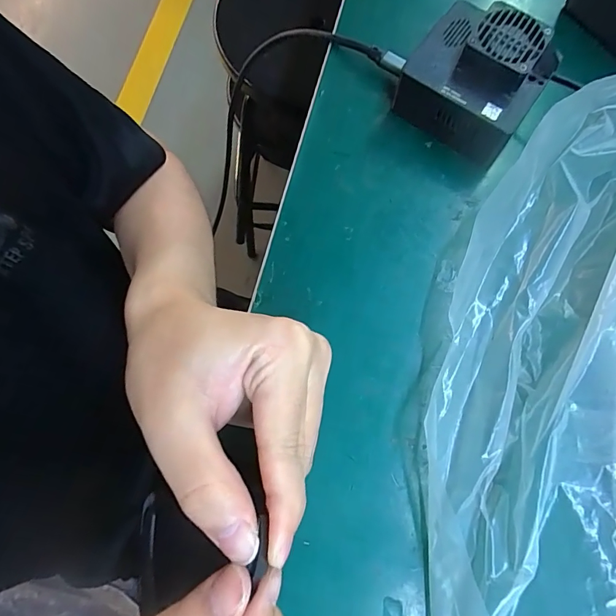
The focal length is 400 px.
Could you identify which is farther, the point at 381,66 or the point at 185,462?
the point at 381,66

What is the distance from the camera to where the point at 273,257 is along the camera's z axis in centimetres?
24.6

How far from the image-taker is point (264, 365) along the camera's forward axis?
0.151 m

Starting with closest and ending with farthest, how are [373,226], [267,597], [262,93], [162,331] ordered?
[267,597] → [162,331] → [373,226] → [262,93]

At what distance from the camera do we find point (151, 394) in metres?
0.145

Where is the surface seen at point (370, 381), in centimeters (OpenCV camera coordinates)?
(3.5, 4.1, 22.2)

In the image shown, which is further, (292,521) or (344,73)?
(344,73)

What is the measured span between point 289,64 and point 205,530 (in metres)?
0.586

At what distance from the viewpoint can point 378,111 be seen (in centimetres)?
27.1

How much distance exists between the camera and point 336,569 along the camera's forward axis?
0.636 feet

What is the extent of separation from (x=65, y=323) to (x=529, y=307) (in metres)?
0.284

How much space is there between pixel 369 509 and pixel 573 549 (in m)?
0.096

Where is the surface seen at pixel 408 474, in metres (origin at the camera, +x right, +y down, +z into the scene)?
(0.054, 0.089, 0.210)

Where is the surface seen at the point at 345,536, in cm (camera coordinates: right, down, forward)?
(1.9, 11.5, 19.9)

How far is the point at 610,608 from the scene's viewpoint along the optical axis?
0.552 feet

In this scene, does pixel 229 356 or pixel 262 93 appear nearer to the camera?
pixel 229 356

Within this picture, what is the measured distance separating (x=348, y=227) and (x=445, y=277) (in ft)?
0.216

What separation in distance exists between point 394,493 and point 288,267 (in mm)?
140

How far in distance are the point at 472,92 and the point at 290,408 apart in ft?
0.694

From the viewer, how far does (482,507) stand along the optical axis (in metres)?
0.202

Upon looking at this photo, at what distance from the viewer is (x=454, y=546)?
19.8 centimetres

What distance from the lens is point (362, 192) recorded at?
25.7 cm

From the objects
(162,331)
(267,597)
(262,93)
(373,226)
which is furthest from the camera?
(262,93)
